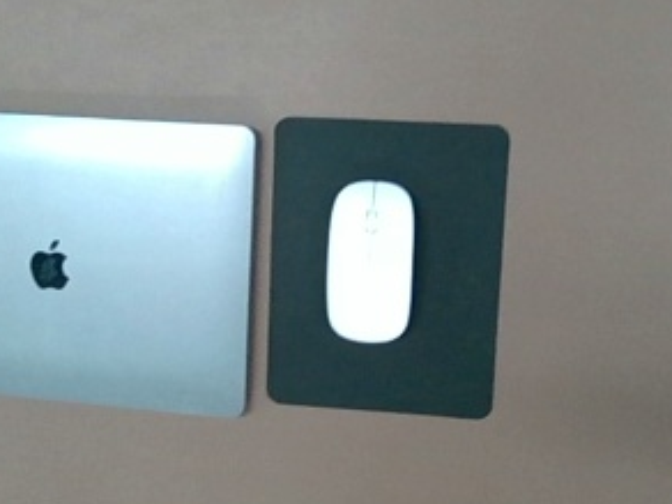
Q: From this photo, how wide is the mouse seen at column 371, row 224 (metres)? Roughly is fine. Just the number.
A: 0.06
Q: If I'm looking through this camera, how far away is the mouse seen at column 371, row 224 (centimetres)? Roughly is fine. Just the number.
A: 62
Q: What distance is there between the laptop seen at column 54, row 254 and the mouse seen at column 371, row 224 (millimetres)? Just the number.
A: 235
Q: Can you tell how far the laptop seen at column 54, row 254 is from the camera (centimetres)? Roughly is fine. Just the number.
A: 65
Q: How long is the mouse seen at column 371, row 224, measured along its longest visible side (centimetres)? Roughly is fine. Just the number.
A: 12
